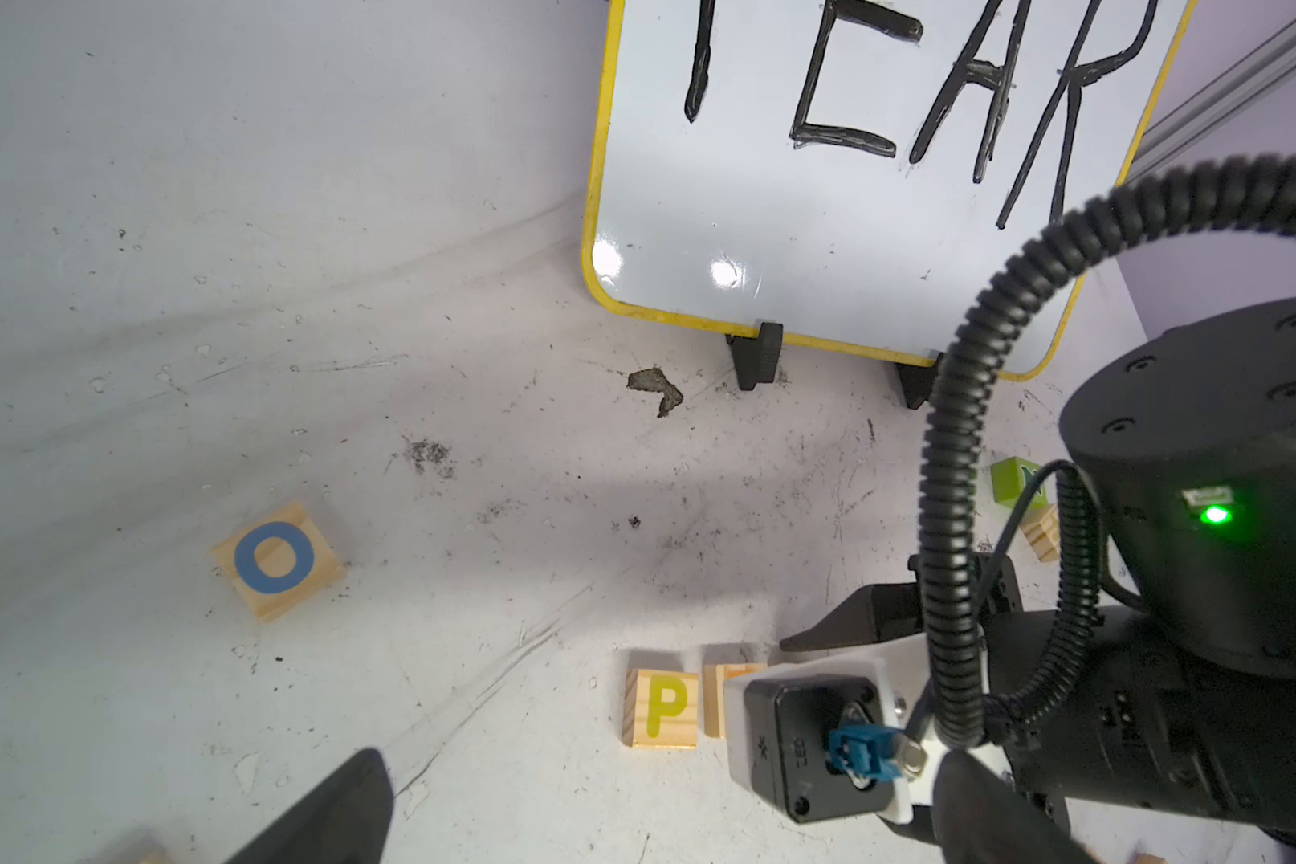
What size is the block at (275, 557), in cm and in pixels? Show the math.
Physical size: about 3.1 cm
Edges: (254, 524), (303, 599)
Apparent size = sqrt((303 - 254)^2 + (599 - 524)^2) = 90 px
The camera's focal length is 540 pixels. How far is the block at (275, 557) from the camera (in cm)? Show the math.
Depth = focal length * physical size / apparent size = 540 * 3.1 / 90 = 18.6 cm
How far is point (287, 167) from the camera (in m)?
0.251
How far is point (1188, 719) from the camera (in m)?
0.142
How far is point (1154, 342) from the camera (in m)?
0.147
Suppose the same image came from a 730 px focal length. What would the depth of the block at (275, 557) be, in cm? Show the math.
Depth = focal length * physical size / apparent size = 730 * 3.1 / 90 = 25.1 cm
